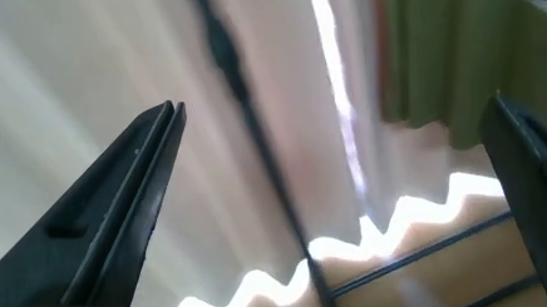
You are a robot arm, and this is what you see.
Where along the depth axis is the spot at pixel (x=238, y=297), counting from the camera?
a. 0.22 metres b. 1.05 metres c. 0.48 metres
b. 1.05 metres
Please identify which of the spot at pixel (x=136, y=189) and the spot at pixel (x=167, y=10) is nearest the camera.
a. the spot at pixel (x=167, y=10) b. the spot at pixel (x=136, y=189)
b. the spot at pixel (x=136, y=189)
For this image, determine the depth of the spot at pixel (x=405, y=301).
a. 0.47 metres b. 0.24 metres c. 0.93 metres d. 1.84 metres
c. 0.93 metres
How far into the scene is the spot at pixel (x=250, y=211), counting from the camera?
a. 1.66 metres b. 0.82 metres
b. 0.82 metres
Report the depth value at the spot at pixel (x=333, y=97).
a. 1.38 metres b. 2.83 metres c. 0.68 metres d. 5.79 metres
c. 0.68 metres
